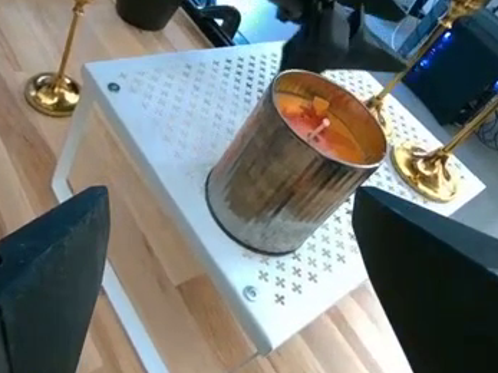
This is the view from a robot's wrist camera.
[request] If this photo were printed and then turned round through a full circle, which side would the candlestick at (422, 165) be on, right or left?
[reply] Right.
[request] Taking min over x of the image's centre point and the candlestick, which would be picked, the centre or the object?
[reply] The centre.
